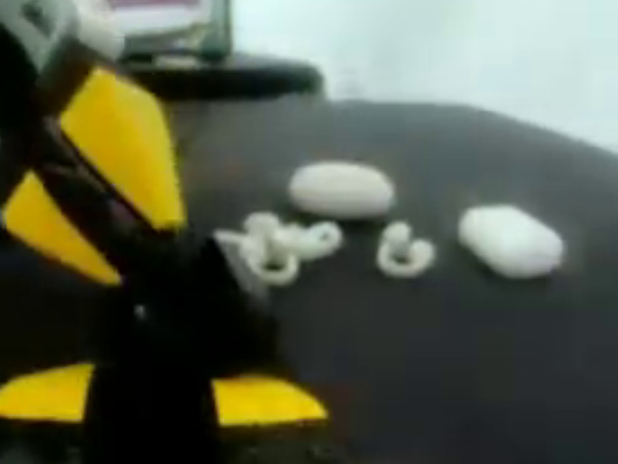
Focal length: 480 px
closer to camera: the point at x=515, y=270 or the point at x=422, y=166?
the point at x=515, y=270
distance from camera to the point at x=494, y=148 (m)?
roughly 0.496 m
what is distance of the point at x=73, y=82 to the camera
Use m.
roughly 0.119 m
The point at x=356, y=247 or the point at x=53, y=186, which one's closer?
the point at x=53, y=186
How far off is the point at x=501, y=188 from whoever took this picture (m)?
roughly 0.359 m
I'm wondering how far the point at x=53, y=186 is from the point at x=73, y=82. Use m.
roughly 0.031 m
